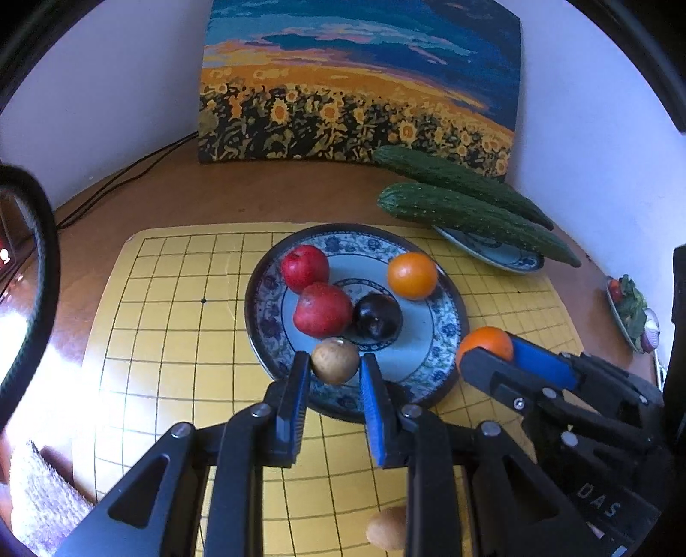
(1) I'd like the distance from the camera to the small brown fruit.
Solution: Approximately 109 millimetres
(2) I'd like to know the width of the small brown fruit.
Solution: Approximately 21 millimetres
(3) depth of the orange
Solution: Approximately 162 millimetres
(4) Which has the larger distance to the camera, the blue-patterned plate or the dark plum?
Solution: The blue-patterned plate
(5) Quick one: depth of the yellow grid mat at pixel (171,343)?
Solution: Approximately 139 millimetres
